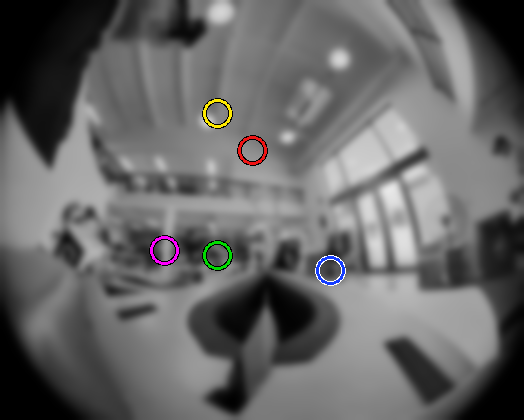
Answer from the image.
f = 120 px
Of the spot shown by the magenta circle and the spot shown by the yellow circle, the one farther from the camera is the spot shown by the yellow circle.
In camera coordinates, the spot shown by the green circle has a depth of 3.8 meters.
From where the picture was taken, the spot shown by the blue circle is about 3.9 meters away.
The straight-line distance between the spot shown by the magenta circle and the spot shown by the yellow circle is 5.5 meters.
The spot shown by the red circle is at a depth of 5.6 meters.
